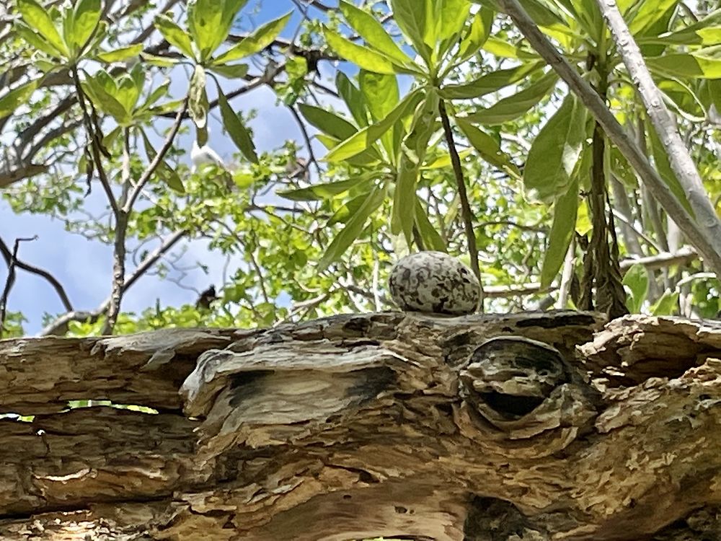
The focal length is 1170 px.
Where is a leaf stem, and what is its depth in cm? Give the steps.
Pixel: (463, 198)
Edge pixels: (441, 99), (483, 311)
Span in the image = √((483 − 441)² + (311 − 99)²) = 216 px
True span ≈ 17.7 cm
Distance from the camera = focal length × true span / span in the image = 1170 × 17.7 / 216 = 95.9 cm
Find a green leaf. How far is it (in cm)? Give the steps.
Pixel: (412, 165)
Edge pixels: (396, 233), (431, 90)
Span in the image = √((431 − 396)² + (233 − 90)²) = 147 px
True span ≈ 12.2 cm
Distance from the camera = focal length × true span / span in the image = 1170 × 12.2 / 147 = 97.1 cm
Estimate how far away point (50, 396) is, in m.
0.816
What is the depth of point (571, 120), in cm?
92.3
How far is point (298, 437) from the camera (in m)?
0.746
